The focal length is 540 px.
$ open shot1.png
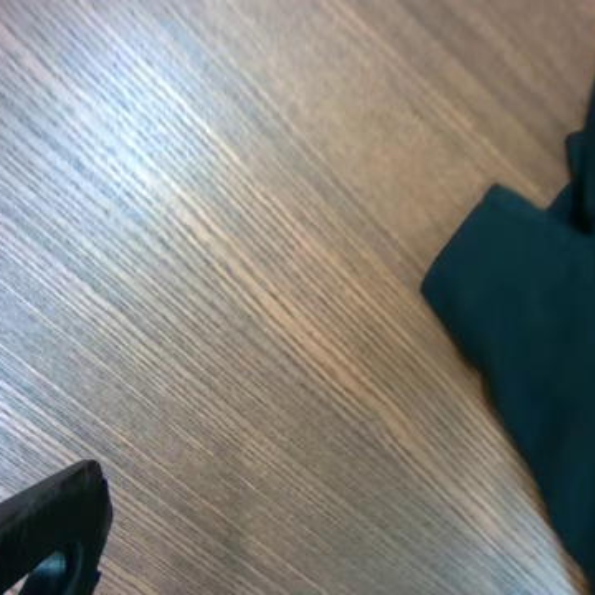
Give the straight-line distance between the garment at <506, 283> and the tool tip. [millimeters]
approximately 139 mm

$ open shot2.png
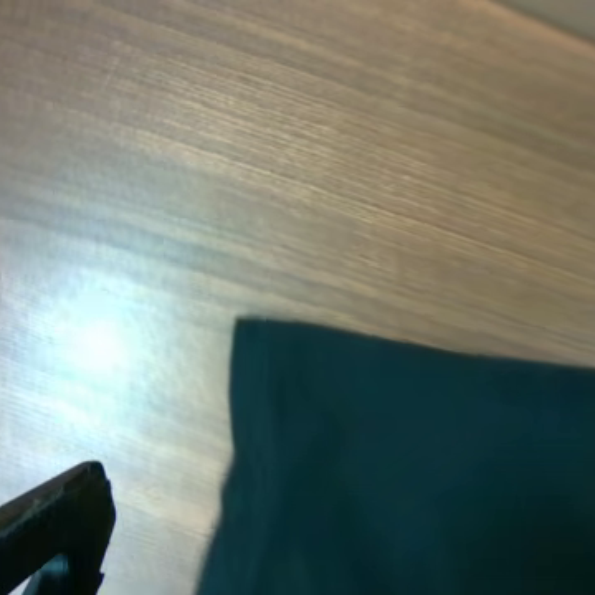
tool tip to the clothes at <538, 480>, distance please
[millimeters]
approximately 229 mm

